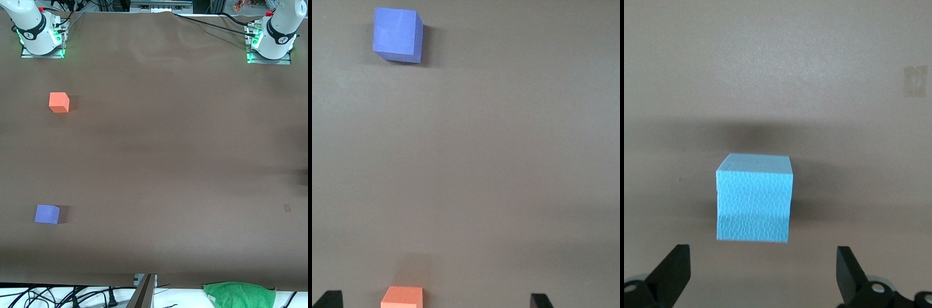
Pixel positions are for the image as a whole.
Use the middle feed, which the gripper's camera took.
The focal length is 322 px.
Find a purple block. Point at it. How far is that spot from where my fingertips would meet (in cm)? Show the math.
Where the fingertips would meet: pixel (439, 299), depth ≈ 16.4 cm
Purple block: pixel (398, 34), depth ≈ 45.2 cm
Ahead = object depth - fingertip depth = 45.2 - 16.4 = 28.8 cm
Right of the fingertips ≈ -7.7 cm
Down from the fingertips ≈ -27.0 cm
Straight-line distance = sqrt(ahead^2 + right^2 + down^2) = sqrt(28.8^2 + (-7.7)^2 + (-27.0)^2) = 40.2 cm
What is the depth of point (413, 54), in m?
0.461
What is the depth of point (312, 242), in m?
0.577
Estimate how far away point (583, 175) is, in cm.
53.7
